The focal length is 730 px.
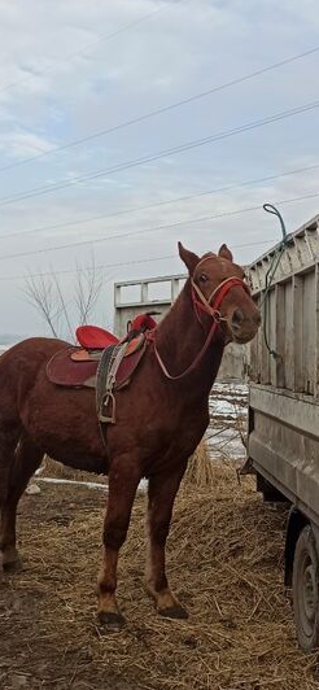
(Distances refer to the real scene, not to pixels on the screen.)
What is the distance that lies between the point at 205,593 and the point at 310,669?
4.28 feet

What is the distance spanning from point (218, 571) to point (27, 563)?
150 centimetres

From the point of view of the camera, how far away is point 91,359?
4.90m

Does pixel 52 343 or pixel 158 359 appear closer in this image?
pixel 158 359

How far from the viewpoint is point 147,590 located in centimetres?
474

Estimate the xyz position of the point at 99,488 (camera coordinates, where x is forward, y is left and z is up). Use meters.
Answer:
(8.80, 0.73, -1.75)

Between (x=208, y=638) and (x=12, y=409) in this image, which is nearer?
(x=208, y=638)

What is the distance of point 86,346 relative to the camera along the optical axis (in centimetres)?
509

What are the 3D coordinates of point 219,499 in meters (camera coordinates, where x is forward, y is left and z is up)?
(6.44, -0.53, -1.38)

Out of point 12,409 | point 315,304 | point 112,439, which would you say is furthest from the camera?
point 12,409

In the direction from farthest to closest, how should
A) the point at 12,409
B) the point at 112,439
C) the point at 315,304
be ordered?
the point at 12,409 → the point at 112,439 → the point at 315,304

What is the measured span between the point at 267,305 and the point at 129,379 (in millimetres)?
1199

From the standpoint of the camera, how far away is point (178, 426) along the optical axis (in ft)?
14.2

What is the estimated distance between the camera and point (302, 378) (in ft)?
13.3

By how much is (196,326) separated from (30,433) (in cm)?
159

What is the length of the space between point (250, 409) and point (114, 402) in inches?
70.1

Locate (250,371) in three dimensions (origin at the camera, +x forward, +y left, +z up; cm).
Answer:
(602, -75, -22)

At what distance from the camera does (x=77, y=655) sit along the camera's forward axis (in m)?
3.85

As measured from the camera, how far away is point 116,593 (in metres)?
4.72

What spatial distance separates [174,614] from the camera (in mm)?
4410

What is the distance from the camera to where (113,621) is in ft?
13.9

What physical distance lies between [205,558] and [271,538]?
514 millimetres

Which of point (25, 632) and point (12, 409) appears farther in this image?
point (12, 409)
